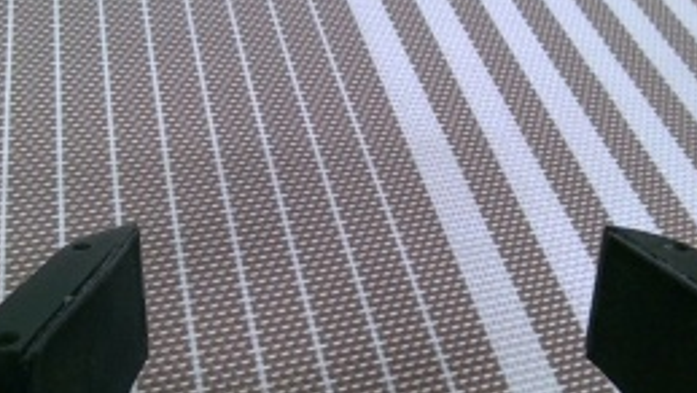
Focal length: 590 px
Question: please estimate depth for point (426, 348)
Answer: ~12.6 cm.

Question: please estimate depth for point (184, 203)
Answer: ~13.9 cm.

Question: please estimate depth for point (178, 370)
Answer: ~11.6 cm.

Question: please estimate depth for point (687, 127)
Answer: ~17.8 cm.

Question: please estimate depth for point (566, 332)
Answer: ~13.3 cm.

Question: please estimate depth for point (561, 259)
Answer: ~14.4 cm.

